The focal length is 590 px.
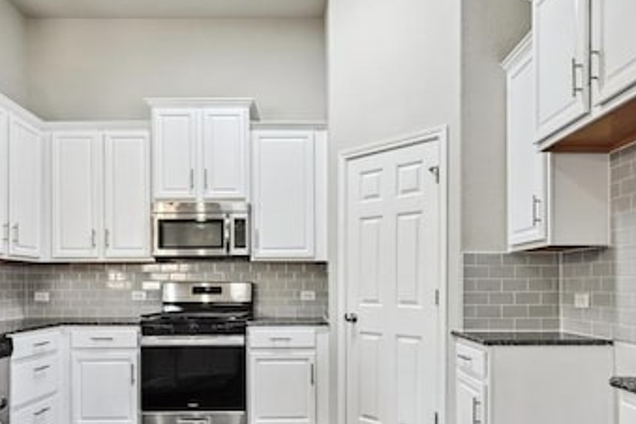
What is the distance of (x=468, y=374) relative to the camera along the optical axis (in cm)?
310

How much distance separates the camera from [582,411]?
2.75 m

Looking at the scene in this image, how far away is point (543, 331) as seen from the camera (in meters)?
3.32

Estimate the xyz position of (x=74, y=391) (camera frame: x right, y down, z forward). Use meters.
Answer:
(-1.79, 1.31, 4.16)

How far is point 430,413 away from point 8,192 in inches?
122

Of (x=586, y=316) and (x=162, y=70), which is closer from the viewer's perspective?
(x=586, y=316)

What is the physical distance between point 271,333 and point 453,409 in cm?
145

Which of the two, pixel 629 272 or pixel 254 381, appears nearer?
pixel 629 272

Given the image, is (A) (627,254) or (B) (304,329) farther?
(B) (304,329)

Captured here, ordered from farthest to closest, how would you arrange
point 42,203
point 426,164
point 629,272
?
point 42,203
point 426,164
point 629,272

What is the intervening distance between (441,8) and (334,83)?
94 cm

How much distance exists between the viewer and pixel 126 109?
202 inches

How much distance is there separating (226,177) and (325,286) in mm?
1198

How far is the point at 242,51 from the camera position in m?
5.19

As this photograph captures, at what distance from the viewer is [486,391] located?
2804mm

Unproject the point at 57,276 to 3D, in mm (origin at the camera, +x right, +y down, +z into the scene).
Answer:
(-2181, 552, 4869)

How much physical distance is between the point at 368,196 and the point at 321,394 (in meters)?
1.46

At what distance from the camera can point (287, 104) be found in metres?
5.12

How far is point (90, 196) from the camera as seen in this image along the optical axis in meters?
4.59

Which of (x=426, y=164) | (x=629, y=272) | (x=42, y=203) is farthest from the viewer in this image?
(x=42, y=203)

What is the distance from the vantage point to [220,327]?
4212 mm

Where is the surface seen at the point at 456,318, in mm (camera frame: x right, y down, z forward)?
(803, 622, 3384)

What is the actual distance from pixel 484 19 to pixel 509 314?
1.71 meters
